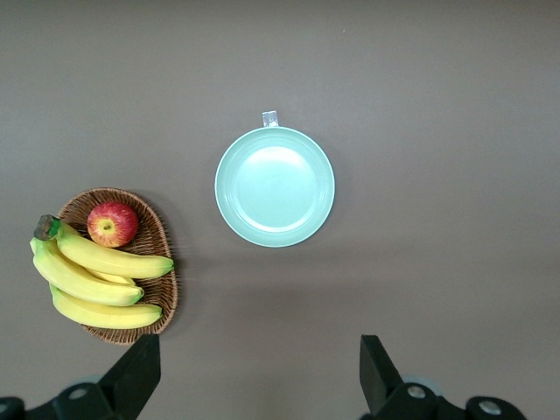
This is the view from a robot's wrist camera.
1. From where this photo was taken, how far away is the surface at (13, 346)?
About 643 mm
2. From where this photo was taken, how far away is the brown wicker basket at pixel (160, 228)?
About 565 mm
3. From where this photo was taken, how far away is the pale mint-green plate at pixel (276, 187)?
About 573 mm
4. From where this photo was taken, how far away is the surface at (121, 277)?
About 558 mm
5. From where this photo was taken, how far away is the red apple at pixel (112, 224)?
About 535 mm
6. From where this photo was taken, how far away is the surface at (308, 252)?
About 590 mm
